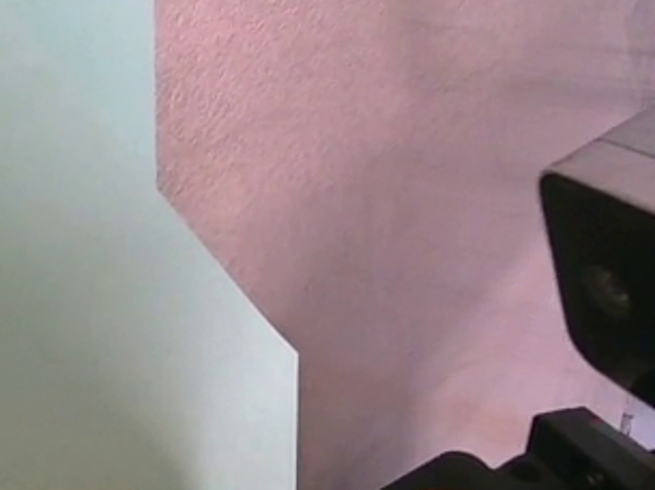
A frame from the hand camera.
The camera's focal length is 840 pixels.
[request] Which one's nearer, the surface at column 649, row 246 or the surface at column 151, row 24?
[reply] That would be the surface at column 151, row 24.
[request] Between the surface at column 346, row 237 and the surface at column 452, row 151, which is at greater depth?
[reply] I'd go with the surface at column 452, row 151.
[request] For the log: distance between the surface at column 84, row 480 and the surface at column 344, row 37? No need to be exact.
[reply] ~0.09 m
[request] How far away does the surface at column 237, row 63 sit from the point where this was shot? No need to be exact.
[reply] Close to 0.11 m.
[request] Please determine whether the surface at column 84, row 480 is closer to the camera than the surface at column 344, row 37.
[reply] Yes
